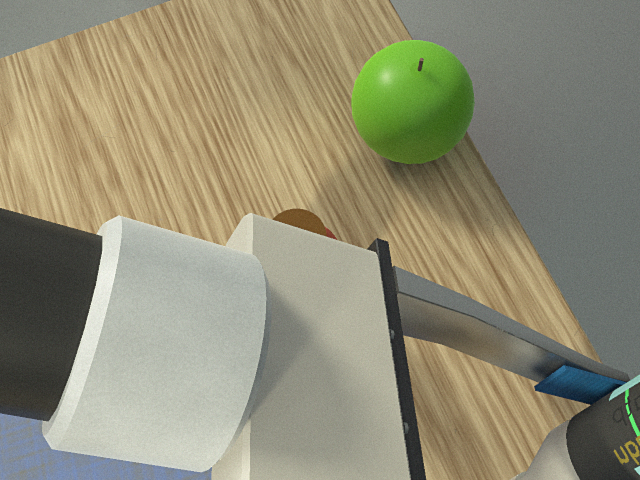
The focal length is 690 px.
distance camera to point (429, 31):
52.5 in
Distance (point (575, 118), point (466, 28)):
10.7 in
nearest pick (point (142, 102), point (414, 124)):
point (414, 124)
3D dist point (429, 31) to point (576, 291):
22.2 in
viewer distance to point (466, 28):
52.6 in
